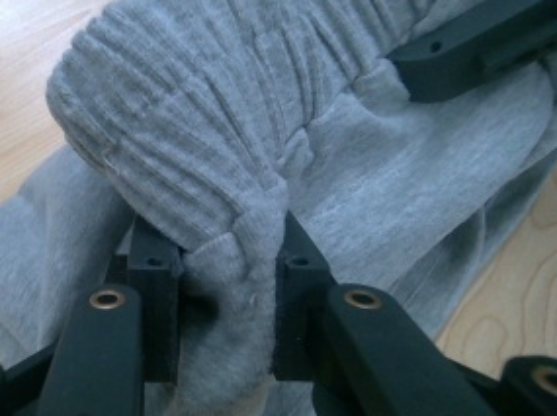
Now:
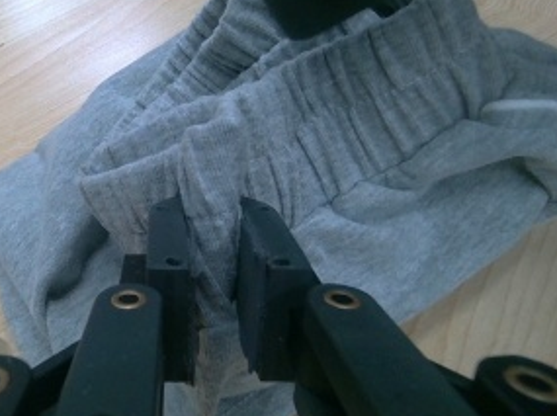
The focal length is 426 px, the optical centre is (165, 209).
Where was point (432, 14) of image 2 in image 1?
out of view
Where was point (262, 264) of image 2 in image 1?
on the gripper
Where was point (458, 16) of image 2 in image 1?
out of view
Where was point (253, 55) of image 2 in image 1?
out of view
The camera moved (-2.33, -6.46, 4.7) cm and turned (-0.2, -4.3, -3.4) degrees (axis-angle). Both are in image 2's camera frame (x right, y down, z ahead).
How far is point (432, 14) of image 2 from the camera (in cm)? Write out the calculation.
In image 1: out of view, so can't triangulate
Estimated depth: about 14.0 cm
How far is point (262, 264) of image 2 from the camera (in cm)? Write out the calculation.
In image 1: it moves with the camera, so can't triangulate
Estimated depth: about 7.9 cm
